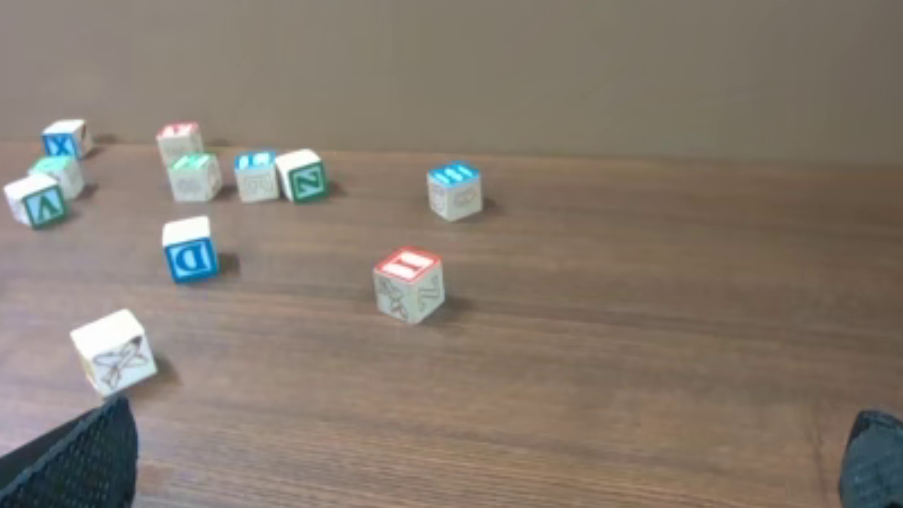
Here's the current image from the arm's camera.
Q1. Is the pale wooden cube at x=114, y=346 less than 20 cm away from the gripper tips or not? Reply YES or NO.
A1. NO

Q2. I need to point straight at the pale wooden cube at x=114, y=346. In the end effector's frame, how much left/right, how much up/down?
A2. left: 19.5 cm, down: 16.5 cm

